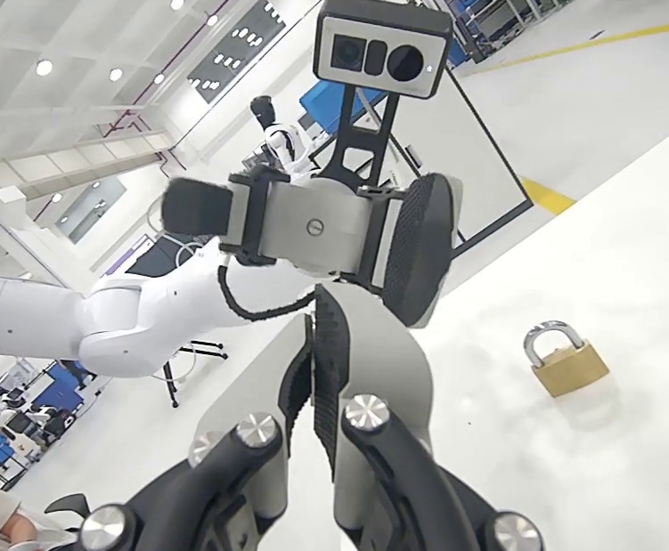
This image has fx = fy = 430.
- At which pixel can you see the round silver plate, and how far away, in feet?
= Not found
- From where this photo was taken, how far away is the point at <256, 493>, in feet? Digits only.
= 0.3
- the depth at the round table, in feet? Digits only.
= Not in frame
- Between the brass lock and the point at <134, 28>, which is nearer the lens?
= brass lock
- Guess how far the point at <99, 152> is from the lens. Answer in feet. Digits only.
= 19.1
